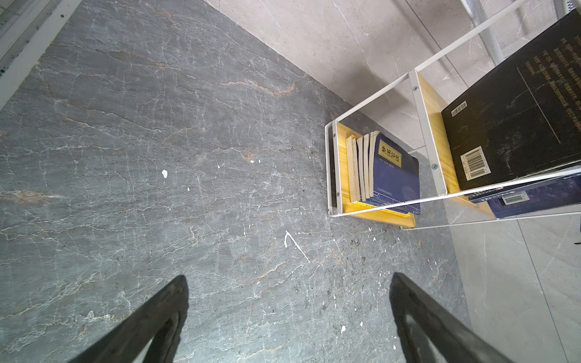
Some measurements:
How far into the scene is the spot at pixel x=231, y=191, counting from the camera?

12.3 inches.

Could you estimate how far the spot at pixel x=55, y=140 is from the camera?

8.5 inches.

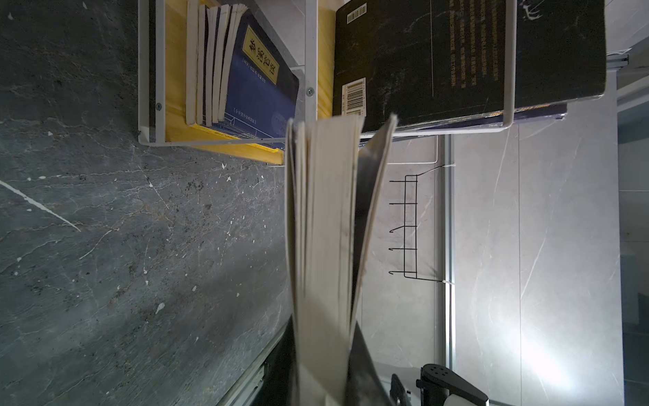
How far into the scene is the spot at pixel x=452, y=149, counting from the camera?

31.5 inches.

Could you estimate how far the spot at pixel x=73, y=392 is from the camera?

8.5 inches.

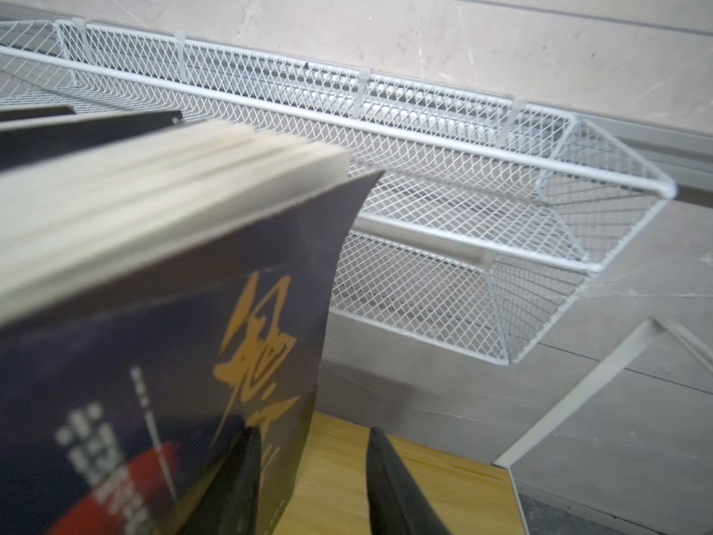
How far into the scene is the spot at pixel x=171, y=471, counting from the camera?

2.4 inches.

Could you estimate how far the spot at pixel x=268, y=444 is from the camera?

4.0 inches.

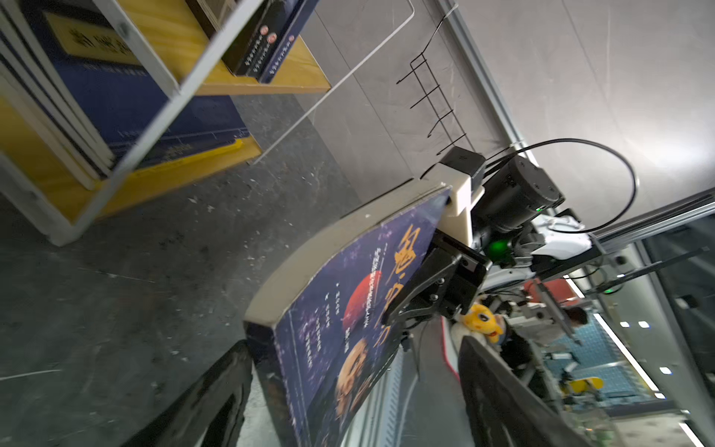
How far into the scene is the spot at pixel x=441, y=85, counting from the camera?

28.6 inches.

Could you estimate how far the spot at pixel x=585, y=65 is from the camera?

25.0 inches.

